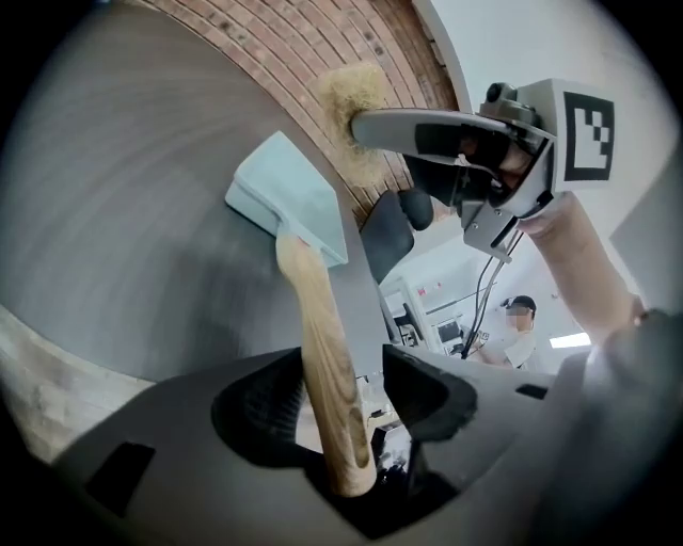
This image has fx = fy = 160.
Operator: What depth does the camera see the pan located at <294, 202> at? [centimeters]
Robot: 19.5 cm
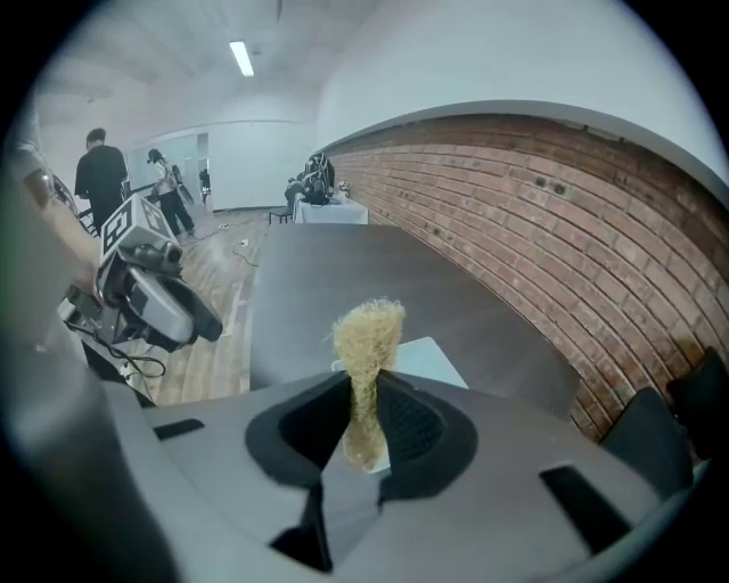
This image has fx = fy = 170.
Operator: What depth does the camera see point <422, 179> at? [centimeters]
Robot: 85.7 cm
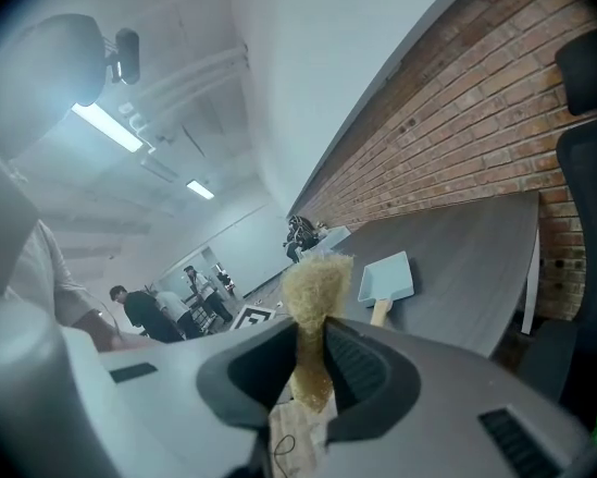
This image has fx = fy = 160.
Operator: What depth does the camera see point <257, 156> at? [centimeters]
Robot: 328.9 cm
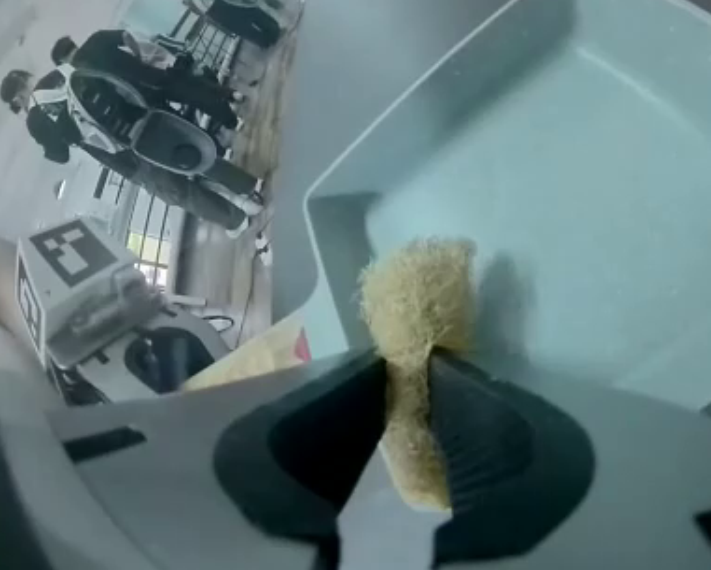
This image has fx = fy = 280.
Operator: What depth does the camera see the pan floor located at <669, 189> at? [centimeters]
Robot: 6.6 cm
